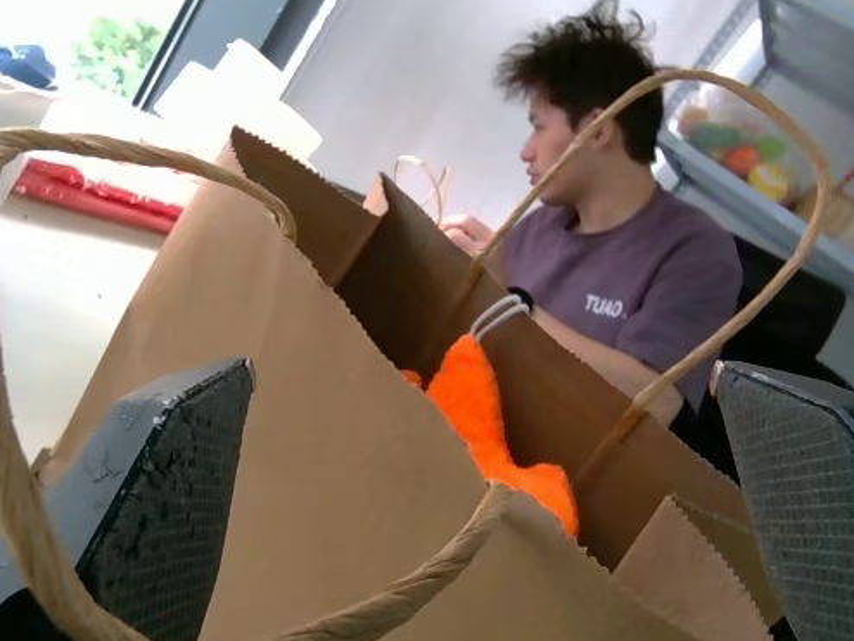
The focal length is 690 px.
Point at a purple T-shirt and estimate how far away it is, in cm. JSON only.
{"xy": [647, 287], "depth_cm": 92.1}
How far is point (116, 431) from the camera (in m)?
0.070
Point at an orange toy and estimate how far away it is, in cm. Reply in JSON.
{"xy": [462, 391], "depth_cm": 25.1}
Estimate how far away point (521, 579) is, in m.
0.124
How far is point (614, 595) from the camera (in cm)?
12.0
